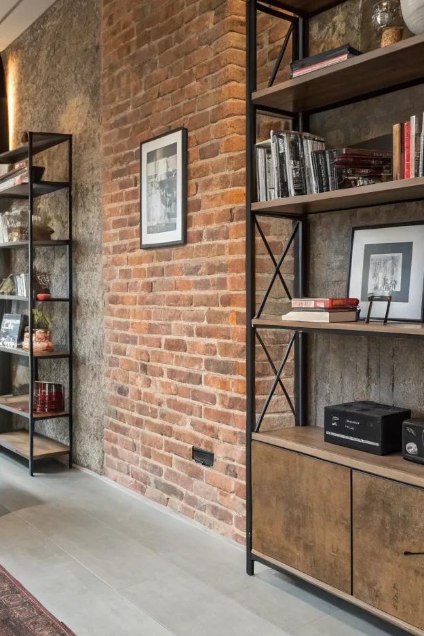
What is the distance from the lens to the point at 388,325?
2258mm

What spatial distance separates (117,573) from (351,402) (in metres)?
1.16

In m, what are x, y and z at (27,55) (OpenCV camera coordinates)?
(-1.41, -2.01, 5.20)

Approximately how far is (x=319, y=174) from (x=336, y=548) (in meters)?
1.29

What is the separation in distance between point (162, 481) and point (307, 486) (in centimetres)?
131

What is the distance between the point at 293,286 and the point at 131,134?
144cm

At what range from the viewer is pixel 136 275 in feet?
12.5

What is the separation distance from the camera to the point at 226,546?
310 centimetres

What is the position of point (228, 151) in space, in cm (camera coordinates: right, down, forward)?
(7, -74, 300)

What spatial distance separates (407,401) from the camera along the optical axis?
2.46m

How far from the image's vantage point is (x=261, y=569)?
2.85 m

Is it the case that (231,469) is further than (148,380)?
No

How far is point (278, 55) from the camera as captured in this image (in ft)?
9.32

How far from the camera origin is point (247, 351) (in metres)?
2.73

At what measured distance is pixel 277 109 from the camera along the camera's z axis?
2745 mm

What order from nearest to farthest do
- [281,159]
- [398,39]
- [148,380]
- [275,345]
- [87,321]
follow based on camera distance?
1. [398,39]
2. [281,159]
3. [275,345]
4. [148,380]
5. [87,321]

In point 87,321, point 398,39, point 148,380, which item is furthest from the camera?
point 87,321

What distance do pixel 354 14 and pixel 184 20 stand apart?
1015 millimetres

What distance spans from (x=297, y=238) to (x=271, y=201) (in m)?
0.39

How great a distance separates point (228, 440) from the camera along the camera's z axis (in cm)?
311

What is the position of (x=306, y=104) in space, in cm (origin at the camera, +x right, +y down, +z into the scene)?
(38, -87, 271)

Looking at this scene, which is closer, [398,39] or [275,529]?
[398,39]

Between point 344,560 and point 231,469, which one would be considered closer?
point 344,560
